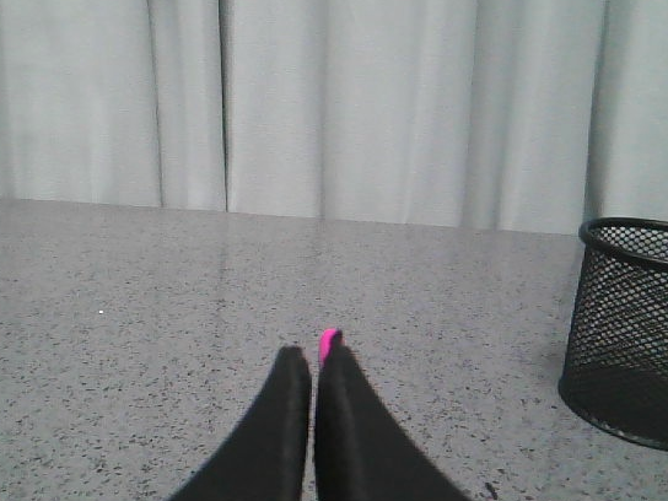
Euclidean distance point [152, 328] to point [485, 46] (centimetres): 46
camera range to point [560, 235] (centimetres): 68
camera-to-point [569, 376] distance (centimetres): 34
